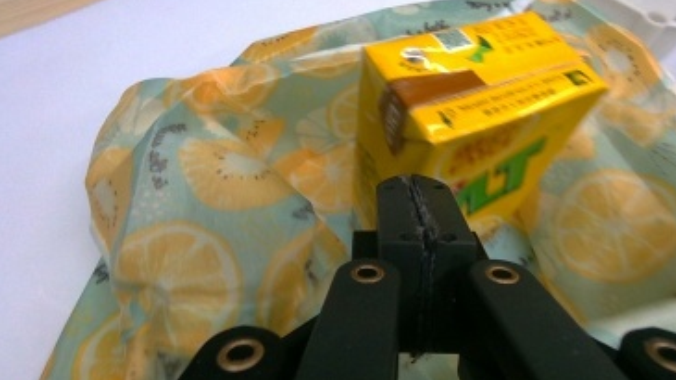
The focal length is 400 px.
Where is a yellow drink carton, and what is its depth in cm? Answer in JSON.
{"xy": [482, 91], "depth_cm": 11.7}
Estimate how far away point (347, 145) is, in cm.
22.6
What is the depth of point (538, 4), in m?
0.206
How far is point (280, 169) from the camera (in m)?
0.210
